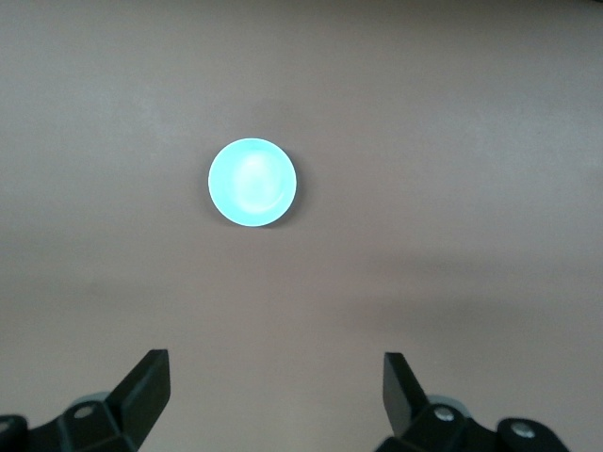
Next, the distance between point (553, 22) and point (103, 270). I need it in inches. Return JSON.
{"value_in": 29.7}

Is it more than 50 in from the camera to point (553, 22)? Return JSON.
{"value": false}

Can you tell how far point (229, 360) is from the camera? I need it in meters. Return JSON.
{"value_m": 0.579}

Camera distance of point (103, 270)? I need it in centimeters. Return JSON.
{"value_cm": 55.9}

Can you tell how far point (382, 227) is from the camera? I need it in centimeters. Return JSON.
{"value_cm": 55.0}

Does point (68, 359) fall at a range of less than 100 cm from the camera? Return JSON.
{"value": true}

